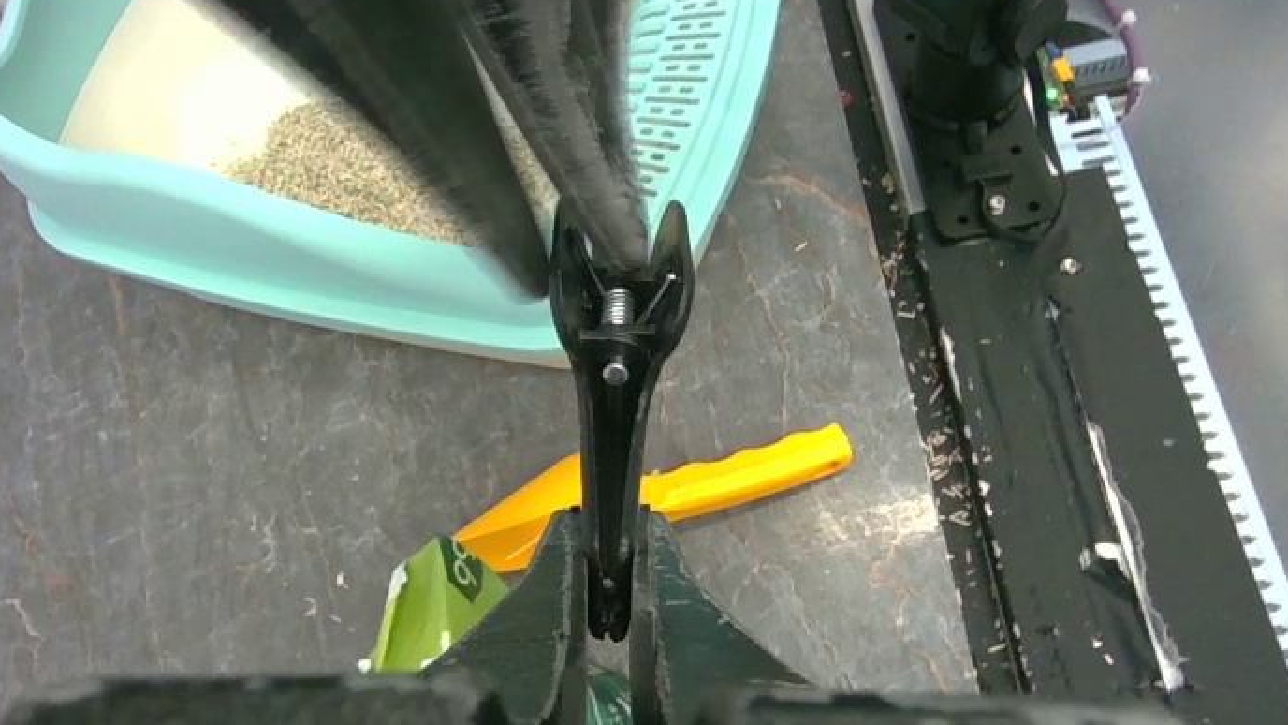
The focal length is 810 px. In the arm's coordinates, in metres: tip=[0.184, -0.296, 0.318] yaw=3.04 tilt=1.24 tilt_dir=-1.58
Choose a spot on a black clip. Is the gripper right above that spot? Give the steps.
Black clip: pixel (618, 308)
Where the gripper would land: (613, 528)
Error right in the image ≈ 0.009 m
Error up in the image ≈ 0.027 m
Image right, in the arm's axes = (cos(yaw), sin(yaw)) = (cos(3.04), sin(3.04)) = (-0.995, 0.101)
Image up, in the arm's axes = (-sin(yaw), cos(yaw)) = (-0.101, -0.995)
Move = error right · image right + error up · image up = 0.009 · (-0.995, 0.101) + 0.027 · (-0.101, -0.995) = (-0.012, -0.026) m
Target = tip + move = (0.184, -0.296) + (-0.012, -0.026) = (0.172, -0.322) m
Length of the move = √((-0.012)² + (-0.026)²) = 0.029 m
Lined up (within 0.02 m)? 0.029 ≥ 0.02, so no
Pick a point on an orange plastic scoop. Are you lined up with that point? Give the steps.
Orange plastic scoop: pixel (757, 473)
Where the gripper would land: (613, 528)
Error right in the image ≈ 0.004 m
Error up in the image ≈ 0.092 m
Image right, in the arm's axes = (cos(yaw), sin(yaw)) = (cos(3.04), sin(3.04)) = (-0.995, 0.101)
Image up, in the arm's axes = (-sin(yaw), cos(yaw)) = (-0.101, -0.995)
Move = error right · image right + error up · image up = 0.004 · (-0.995, 0.101) + 0.092 · (-0.101, -0.995) = (-0.013, -0.091) m
Target = tip + move = (0.184, -0.296) + (-0.013, -0.091) = (0.171, -0.387) m
Length of the move = √((-0.013)² + (-0.091)²) = 0.092 m
Lined up (within 0.02 m)? 0.092 ≥ 0.02, so no
